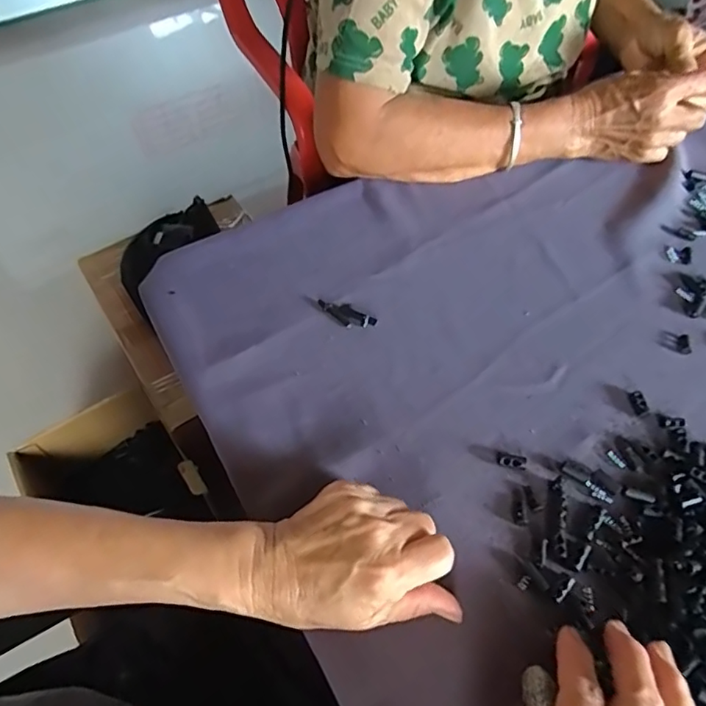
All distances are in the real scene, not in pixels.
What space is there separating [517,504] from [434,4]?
1.459ft

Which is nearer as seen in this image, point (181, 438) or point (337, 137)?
point (337, 137)

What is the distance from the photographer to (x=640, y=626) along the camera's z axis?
0.315 meters

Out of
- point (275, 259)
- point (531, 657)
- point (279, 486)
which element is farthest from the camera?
point (275, 259)

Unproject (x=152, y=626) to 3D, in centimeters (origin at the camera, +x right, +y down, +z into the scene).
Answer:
(-16.9, 23.1, 46.2)

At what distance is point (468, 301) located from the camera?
1.510 ft

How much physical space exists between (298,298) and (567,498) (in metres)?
0.256

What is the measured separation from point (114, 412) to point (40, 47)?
5.867 ft

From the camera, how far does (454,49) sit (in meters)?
0.561

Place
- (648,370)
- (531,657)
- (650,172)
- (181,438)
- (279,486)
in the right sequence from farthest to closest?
(181,438) > (650,172) > (648,370) > (279,486) > (531,657)

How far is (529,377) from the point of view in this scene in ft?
1.372

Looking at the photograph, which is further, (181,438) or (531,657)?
(181,438)

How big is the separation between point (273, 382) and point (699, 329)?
339mm

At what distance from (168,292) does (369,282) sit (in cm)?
17.2

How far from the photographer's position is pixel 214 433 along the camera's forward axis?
388mm

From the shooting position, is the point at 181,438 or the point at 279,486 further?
the point at 181,438

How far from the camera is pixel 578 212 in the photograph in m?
0.522

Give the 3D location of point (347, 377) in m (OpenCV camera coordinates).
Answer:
(-0.004, 0.019, 0.416)

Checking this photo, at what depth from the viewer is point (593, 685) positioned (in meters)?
0.264

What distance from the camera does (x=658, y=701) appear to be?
25.5 centimetres

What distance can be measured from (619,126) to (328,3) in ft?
0.951

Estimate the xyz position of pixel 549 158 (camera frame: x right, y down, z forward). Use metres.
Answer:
(0.197, -0.195, 0.553)

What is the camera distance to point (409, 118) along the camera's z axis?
500 mm
